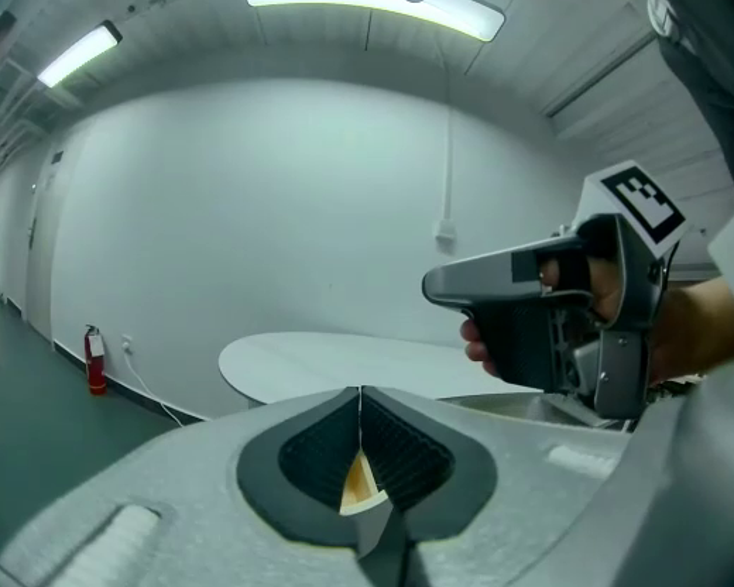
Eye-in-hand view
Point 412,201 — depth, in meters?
Approx. 1.01 m.
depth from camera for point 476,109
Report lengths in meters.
Approx. 1.02 m.
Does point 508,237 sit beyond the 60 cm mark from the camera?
Yes.
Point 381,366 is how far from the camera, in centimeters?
Approx. 67 cm.
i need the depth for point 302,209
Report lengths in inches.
Approx. 38 in.
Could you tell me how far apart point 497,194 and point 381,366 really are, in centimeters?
Approx. 115 cm.
